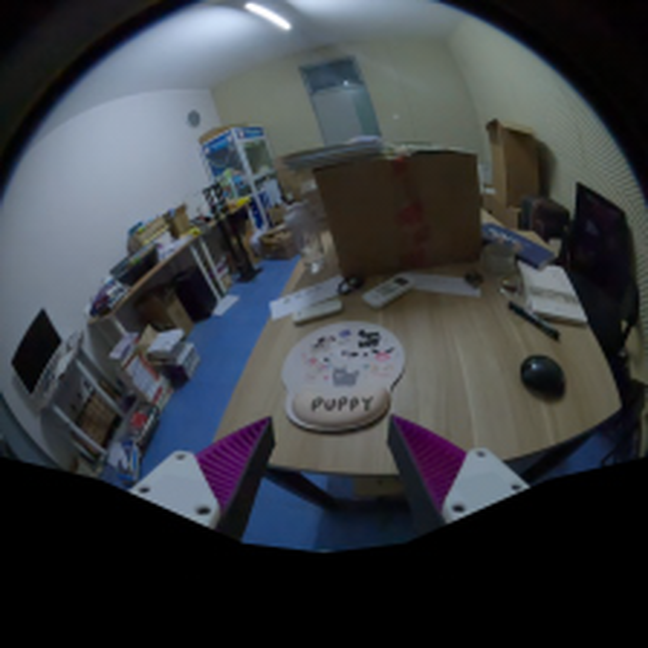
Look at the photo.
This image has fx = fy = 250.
Question: More than 50 inches between the camera and the point at (345, 151)? Answer yes or no.
Answer: No

Question: the camera and the point at (319, 134) less than 90 inches apart? Answer yes or no.
Answer: No

Question: Looking at this photo, is the point at (215, 348) or the point at (472, 282) farther from where the picture was taken?
Answer: The point at (215, 348)

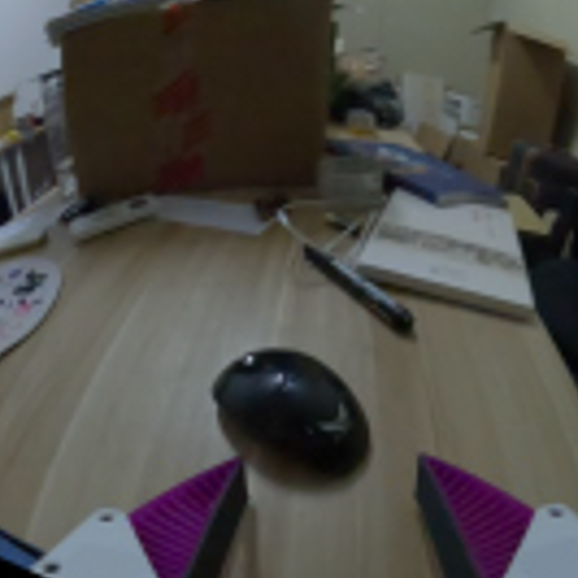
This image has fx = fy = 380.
Question: More than 20 inches between the camera and the point at (545, 254)? Answer yes or no.
Answer: Yes

Question: the camera and the point at (302, 80) less than 10 inches apart? Answer yes or no.
Answer: No

Question: Looking at this photo, is the point at (115, 475) or the point at (384, 202) farther from where the picture was taken?
Answer: The point at (384, 202)

